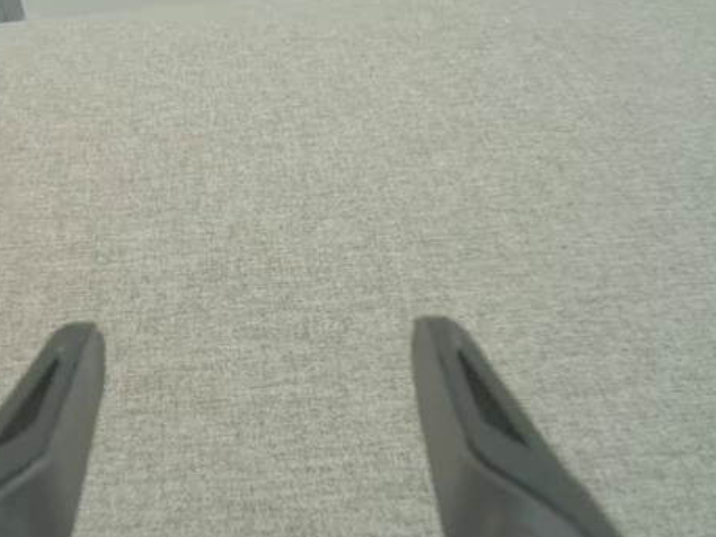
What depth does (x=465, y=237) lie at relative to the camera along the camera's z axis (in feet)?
0.797

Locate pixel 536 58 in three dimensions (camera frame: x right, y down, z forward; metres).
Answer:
(0.073, -0.088, 0.342)

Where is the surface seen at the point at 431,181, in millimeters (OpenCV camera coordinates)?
(23, -29, 264)

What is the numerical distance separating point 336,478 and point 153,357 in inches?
2.29

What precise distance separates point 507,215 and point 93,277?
129 millimetres

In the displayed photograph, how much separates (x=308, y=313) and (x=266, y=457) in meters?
0.048

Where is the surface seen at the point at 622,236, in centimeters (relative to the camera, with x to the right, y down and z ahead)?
(7.8, -1.0, 24.9)

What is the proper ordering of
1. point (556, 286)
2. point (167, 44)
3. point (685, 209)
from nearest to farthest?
1. point (556, 286)
2. point (685, 209)
3. point (167, 44)

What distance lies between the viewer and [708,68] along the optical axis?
0.342 metres

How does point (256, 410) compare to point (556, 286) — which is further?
point (556, 286)

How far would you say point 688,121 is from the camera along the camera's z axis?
305 mm

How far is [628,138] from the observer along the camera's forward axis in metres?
0.293

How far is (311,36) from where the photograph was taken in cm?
35.8

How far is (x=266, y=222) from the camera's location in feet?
0.799

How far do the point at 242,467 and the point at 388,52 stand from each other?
0.222m

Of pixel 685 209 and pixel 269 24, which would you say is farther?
pixel 269 24

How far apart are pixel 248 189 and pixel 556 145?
0.110m

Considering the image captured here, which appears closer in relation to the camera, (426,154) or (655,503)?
(655,503)

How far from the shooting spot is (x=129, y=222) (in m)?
0.240

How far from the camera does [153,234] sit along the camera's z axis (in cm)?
23.6

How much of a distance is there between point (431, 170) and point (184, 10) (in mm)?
194

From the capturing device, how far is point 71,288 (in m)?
0.216

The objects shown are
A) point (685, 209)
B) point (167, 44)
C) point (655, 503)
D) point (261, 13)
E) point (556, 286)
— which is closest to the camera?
point (655, 503)
